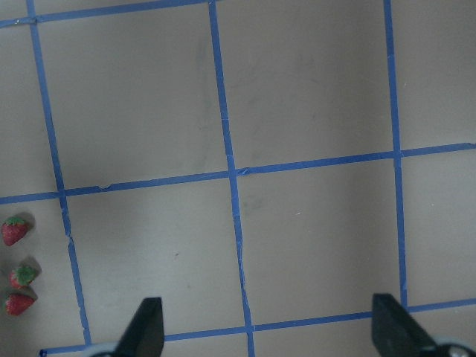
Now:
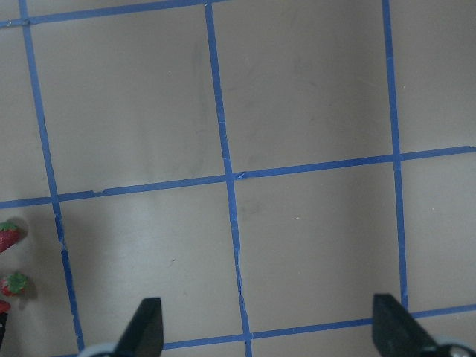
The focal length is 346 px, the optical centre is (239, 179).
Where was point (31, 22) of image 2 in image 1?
[38, 20]
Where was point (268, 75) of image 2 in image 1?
[271, 73]
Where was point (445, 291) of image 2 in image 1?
[443, 285]
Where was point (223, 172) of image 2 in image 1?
[226, 168]
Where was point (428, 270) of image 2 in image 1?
[427, 265]
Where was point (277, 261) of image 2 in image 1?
[278, 255]
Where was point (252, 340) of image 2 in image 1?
[254, 332]
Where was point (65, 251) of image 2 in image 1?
[71, 244]
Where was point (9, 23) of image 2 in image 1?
[17, 21]
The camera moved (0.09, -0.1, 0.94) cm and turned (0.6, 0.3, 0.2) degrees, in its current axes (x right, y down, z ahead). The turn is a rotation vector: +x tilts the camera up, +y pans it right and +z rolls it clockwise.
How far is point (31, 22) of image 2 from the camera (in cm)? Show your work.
In image 1: (38, 20)
Lens distortion: small
With the camera's turn undone = (38, 20) rotated by (-0.6, -0.3, -0.2) degrees = (36, 25)
Parallax in x = 36 - 31 = 5 px, too small to triangulate
Estimated depth ~ 45.0 cm
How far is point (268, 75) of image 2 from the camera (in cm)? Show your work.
In image 1: (271, 73)
Lens distortion: small
With the camera's turn undone = (271, 73) rotated by (-0.6, -0.3, -0.2) degrees = (269, 77)
Parallax in y = 77 - 75 = 2 px, too small to triangulate
Estimated depth ~ 46.5 cm
